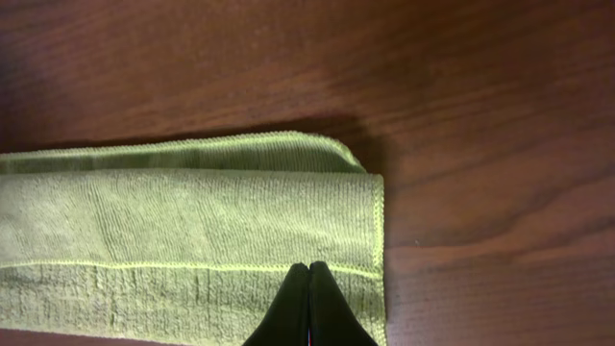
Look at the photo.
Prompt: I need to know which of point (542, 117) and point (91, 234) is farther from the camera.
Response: Between point (542, 117) and point (91, 234), the one lying at greater depth is point (91, 234).

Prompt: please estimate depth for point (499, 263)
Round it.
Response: Relative to the camera, point (499, 263) sits at a depth of 0.16 m.

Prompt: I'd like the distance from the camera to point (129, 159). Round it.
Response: The depth of point (129, 159) is 0.19 m.

